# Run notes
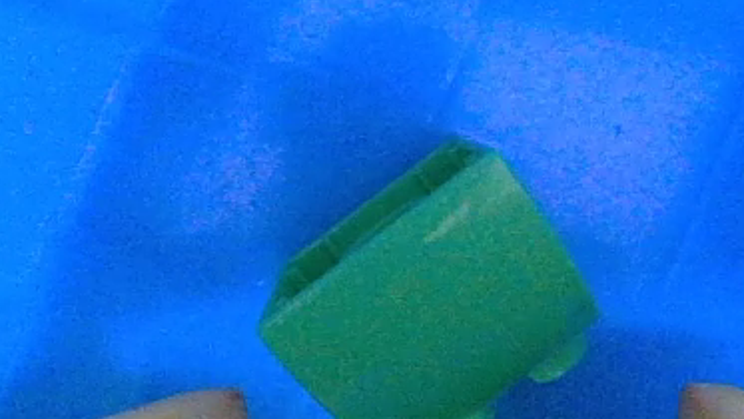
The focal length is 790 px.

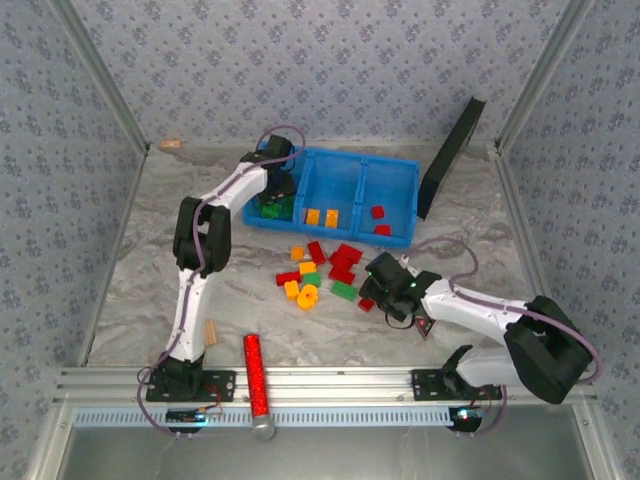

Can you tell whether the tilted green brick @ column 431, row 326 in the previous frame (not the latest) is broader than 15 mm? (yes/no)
Yes

